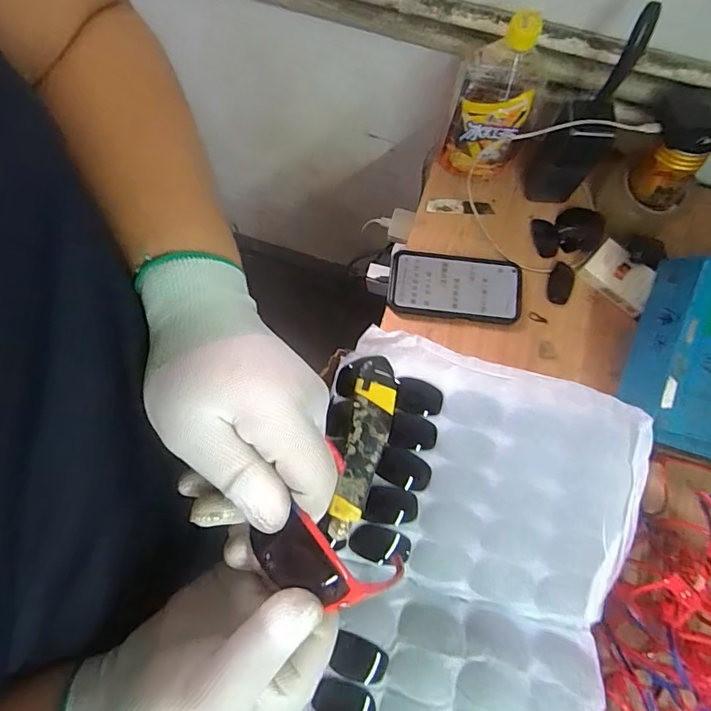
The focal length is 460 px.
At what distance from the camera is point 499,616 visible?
41.0 centimetres

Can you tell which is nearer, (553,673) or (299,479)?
(299,479)

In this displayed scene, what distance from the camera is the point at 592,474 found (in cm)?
41.5

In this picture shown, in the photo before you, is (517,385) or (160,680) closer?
(160,680)

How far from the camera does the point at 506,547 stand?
1.374 feet

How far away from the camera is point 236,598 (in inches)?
10.05

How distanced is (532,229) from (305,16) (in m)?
0.391

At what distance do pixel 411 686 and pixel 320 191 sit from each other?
2.758ft

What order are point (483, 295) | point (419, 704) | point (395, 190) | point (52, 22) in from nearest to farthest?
point (52, 22) → point (419, 704) → point (483, 295) → point (395, 190)

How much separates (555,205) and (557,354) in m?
0.205

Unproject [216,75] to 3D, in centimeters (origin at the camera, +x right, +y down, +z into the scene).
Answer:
(-22.3, -45.0, 73.5)

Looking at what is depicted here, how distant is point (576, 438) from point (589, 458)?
0.020 metres

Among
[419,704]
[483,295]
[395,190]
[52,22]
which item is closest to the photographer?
[52,22]

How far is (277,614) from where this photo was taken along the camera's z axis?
0.203 m

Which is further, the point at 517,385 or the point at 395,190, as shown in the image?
the point at 395,190

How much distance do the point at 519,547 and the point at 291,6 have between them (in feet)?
2.152

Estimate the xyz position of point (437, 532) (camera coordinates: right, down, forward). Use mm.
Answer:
(76, 163, 421)

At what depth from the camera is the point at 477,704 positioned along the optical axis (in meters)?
0.380

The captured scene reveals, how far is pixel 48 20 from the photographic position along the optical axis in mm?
223

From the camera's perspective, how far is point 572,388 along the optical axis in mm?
422

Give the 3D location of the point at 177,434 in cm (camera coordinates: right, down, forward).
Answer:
(-7.9, 3.5, 20.3)

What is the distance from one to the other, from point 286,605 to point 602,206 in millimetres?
624

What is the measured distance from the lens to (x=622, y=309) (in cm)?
57.9
